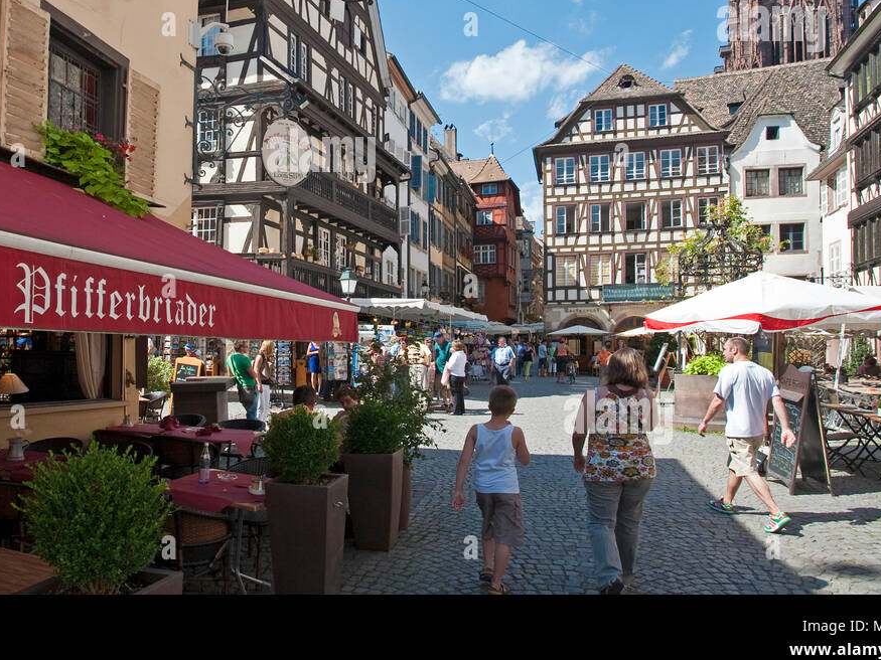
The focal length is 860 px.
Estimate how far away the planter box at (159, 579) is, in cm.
354.5
